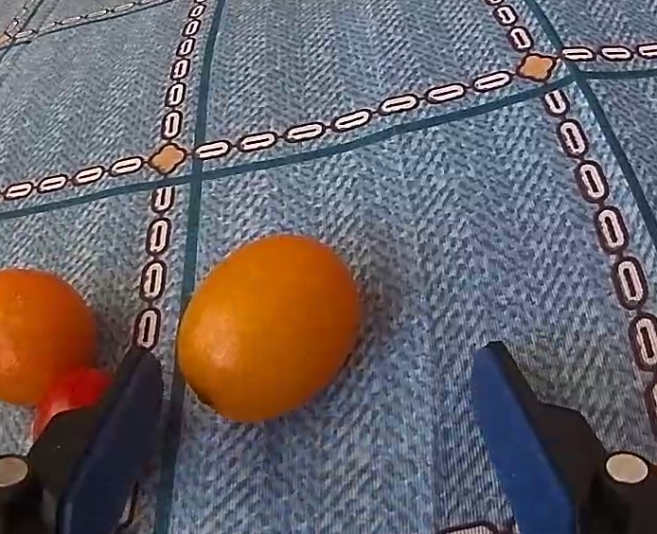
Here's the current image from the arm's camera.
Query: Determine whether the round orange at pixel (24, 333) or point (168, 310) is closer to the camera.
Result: The round orange at pixel (24, 333) is closer.
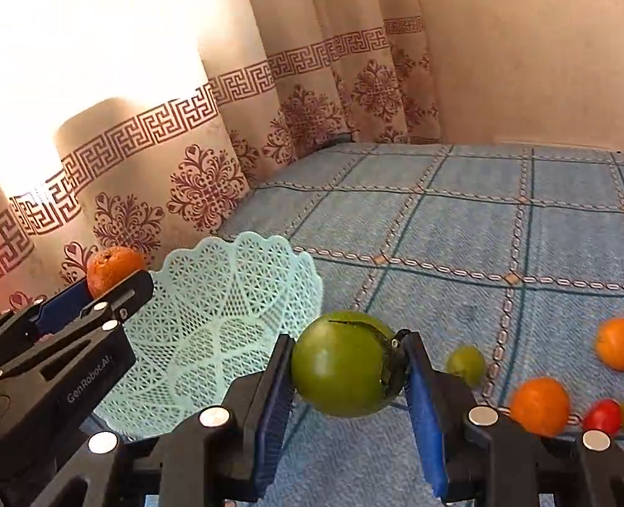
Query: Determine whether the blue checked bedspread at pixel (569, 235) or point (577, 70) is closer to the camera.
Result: The blue checked bedspread at pixel (569, 235) is closer.
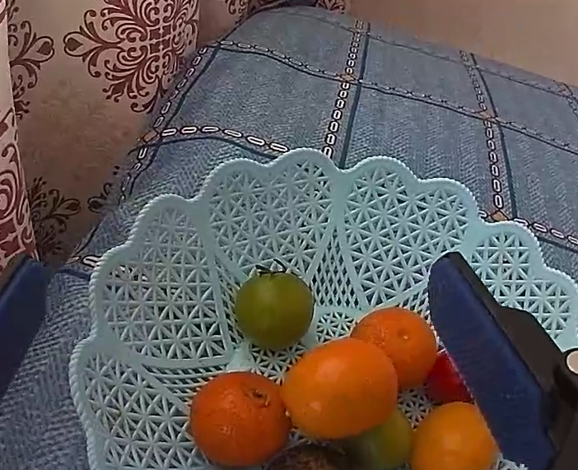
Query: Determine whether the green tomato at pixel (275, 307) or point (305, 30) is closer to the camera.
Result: The green tomato at pixel (275, 307) is closer.
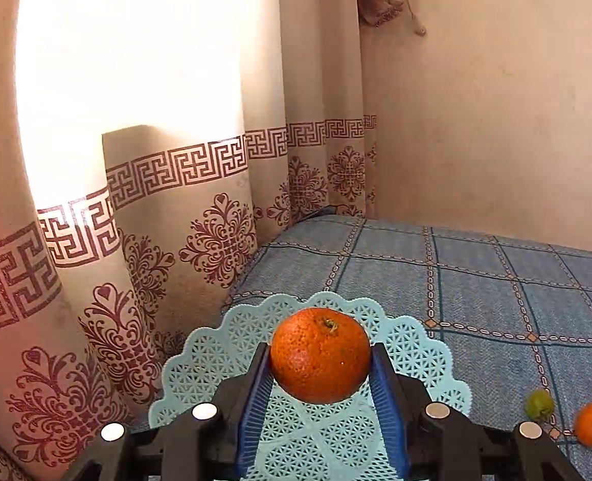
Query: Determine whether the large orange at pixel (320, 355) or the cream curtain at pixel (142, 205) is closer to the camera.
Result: The large orange is closer.
